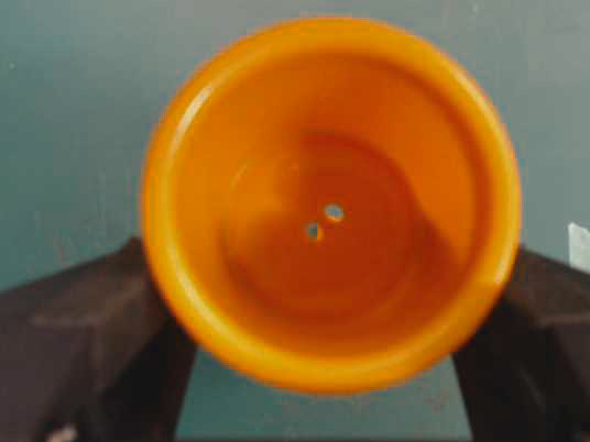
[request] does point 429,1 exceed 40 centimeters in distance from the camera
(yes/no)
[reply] no
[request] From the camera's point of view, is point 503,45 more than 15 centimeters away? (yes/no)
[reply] yes
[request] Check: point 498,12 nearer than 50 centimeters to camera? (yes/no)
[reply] yes
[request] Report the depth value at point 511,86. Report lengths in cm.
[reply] approximately 24.3 centimeters
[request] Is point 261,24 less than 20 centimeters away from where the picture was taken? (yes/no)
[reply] no
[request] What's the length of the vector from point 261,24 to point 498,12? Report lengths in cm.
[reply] approximately 8.4 centimeters
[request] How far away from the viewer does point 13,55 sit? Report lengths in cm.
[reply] approximately 25.1 centimeters
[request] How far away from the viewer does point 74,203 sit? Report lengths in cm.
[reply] approximately 24.4 centimeters
